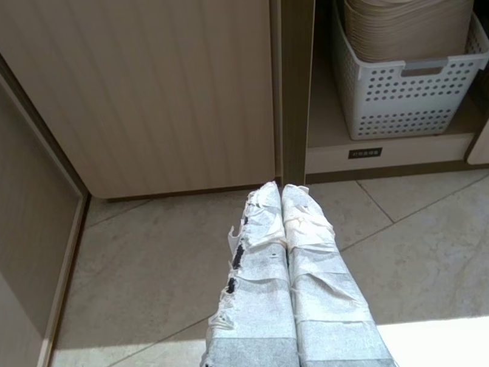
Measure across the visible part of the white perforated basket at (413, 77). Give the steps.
Actual size ≈ 28.0 cm
Edges: (334, 72), (471, 81)
Apparent size = √((471 − 334)² + (81 − 72)²) = 137 px
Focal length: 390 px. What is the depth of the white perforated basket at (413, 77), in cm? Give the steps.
Depth = focal length × actual size / apparent size = 390 × 28.0 / 137 = 79.7 cm
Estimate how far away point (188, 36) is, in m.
0.593
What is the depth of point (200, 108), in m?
0.706
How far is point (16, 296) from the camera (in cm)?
66.0
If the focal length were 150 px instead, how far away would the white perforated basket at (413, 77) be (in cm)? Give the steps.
Depth = focal length × actual size / apparent size = 150 × 28.0 / 137 = 30.7 cm
